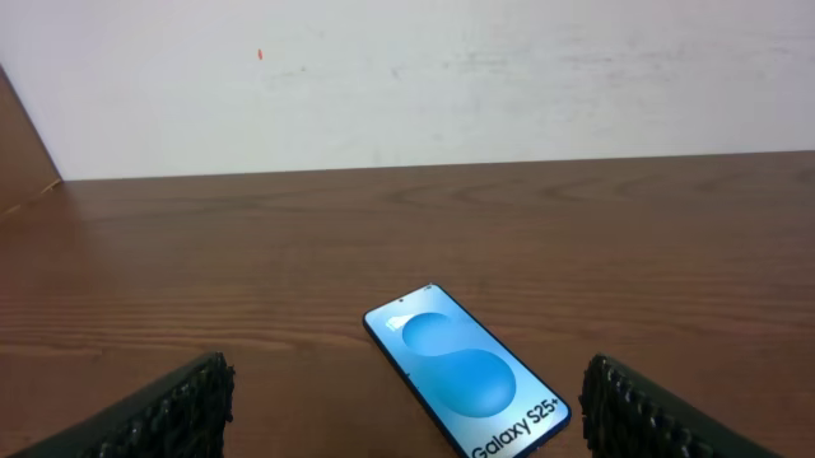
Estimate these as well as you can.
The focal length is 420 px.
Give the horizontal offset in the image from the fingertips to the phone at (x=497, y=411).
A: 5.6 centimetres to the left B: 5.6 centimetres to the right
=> B
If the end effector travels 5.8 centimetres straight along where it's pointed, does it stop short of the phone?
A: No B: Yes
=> B
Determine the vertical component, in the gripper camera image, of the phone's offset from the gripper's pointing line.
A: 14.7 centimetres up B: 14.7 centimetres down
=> B
